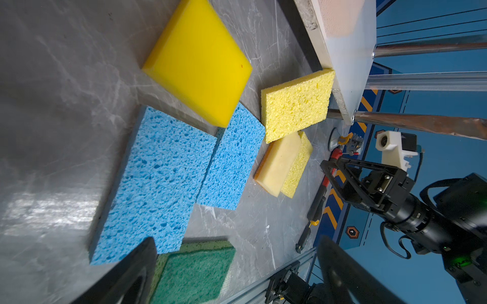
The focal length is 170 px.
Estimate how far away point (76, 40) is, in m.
0.11
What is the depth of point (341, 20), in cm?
19.5
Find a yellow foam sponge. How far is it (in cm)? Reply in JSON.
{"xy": [295, 101], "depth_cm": 24.5}
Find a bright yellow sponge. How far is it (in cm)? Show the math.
Pixel: (291, 182)
Opposite edges: (288, 196), (306, 136)
Apparent size = sqrt((306 - 288)^2 + (196 - 136)^2) = 63 px
Real size: about 12.6 cm
Distance from the camera = focal length * real size / apparent size = 170 * 12.6 / 63 = 34.0 cm
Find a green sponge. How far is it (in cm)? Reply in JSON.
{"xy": [191, 270], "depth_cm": 19.8}
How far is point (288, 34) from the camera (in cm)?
26.4
